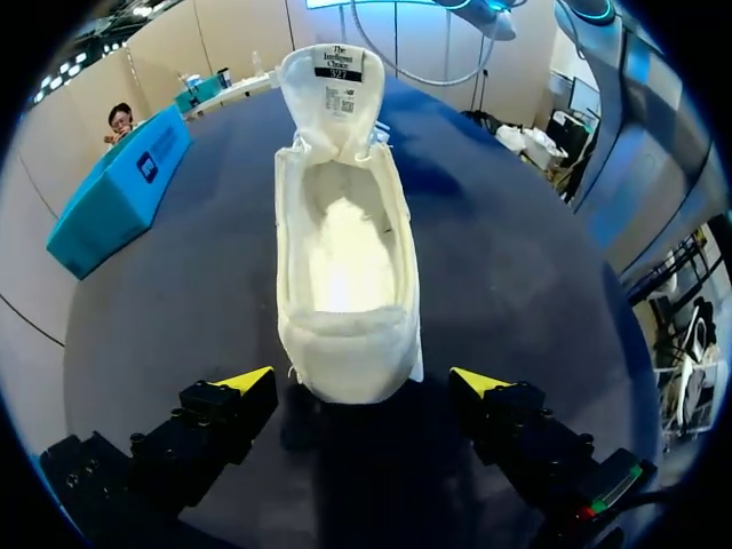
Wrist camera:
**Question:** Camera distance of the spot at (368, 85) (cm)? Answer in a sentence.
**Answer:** The camera is 12.0 cm from the spot at (368, 85).

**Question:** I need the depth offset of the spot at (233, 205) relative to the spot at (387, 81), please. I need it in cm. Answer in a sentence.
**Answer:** I'd say -27.4 cm.

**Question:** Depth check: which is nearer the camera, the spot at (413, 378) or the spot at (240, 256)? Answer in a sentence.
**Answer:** That would be the spot at (413, 378).

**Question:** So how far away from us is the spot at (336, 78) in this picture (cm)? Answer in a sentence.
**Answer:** Its depth is about 12.1 cm.

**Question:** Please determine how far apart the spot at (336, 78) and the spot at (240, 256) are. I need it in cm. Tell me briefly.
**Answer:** Around 19.6 cm.

